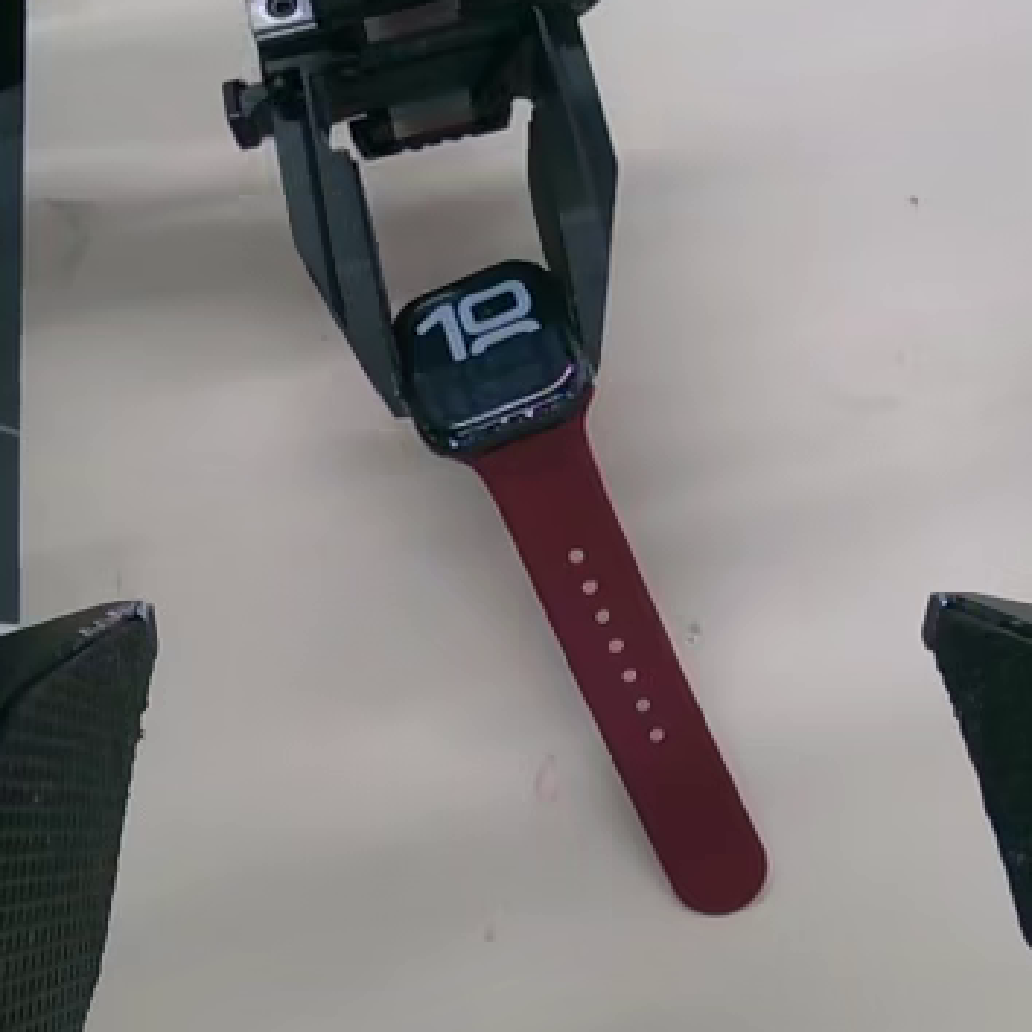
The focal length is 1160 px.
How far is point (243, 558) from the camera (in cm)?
27.8
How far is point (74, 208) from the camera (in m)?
0.373
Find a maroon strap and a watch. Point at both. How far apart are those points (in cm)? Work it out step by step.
Maroon strap: at (546, 485), depth ≈ 21.0 cm
Watch: at (494, 362), depth ≈ 20.3 cm
Difference across the image ≈ 2.4 cm
Depth difference = 21.0 - 20.3 = 0.7 cm
Straight-line distance = √(difference across the image² + depth difference²) = √(2.4² + 0.7²) = 2.5 cm
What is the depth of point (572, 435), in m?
0.207
